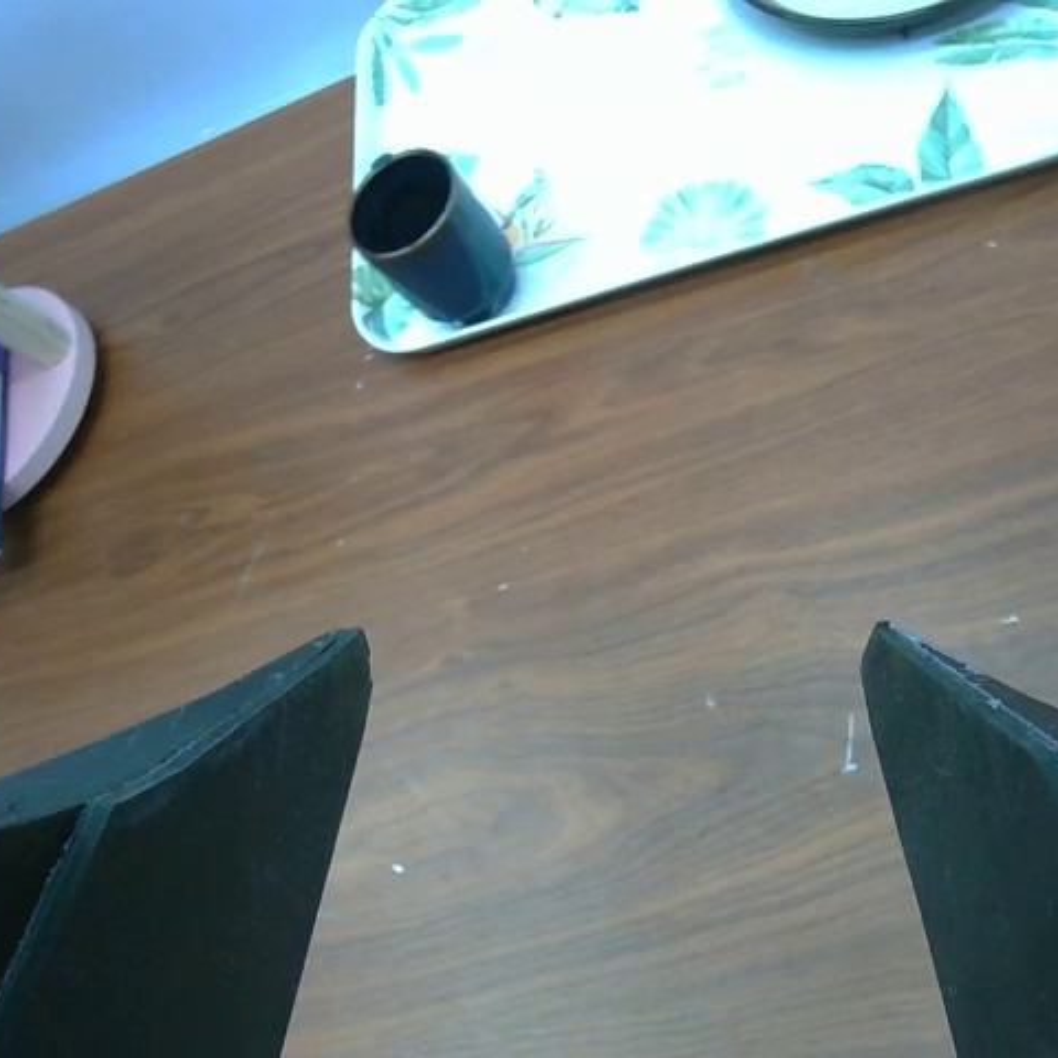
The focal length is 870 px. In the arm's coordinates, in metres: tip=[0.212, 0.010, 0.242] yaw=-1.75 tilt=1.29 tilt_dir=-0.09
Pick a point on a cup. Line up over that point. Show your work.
Cup: at (424, 263)
Going straight down, the gripper lands at: (804, 798)
Error right in the picture ≈ -0.152 m
Error up in the picture ≈ 0.252 m
Picture right, in the arm's axes = (cos(yaw), sin(yaw)) = (cos(-1.75), sin(-1.75)) = (-0.178, -0.984)
Picture up, in the arm's axes = (-sin(yaw), cos(yaw)) = (0.984, -0.178)
Move = error right · picture right + error up · picture up = -0.152 · (-0.178, -0.984) + 0.252 · (0.984, -0.178) = (0.275, 0.105) m
New position = tip + move = (0.212, 0.010) + (0.275, 0.105) = (0.487, 0.115) m
Length of the move = √(0.275² + 0.105²) = 0.294 m
Lined up to begin with (within 0.02 m)? 0.294 ≥ 0.02, so no
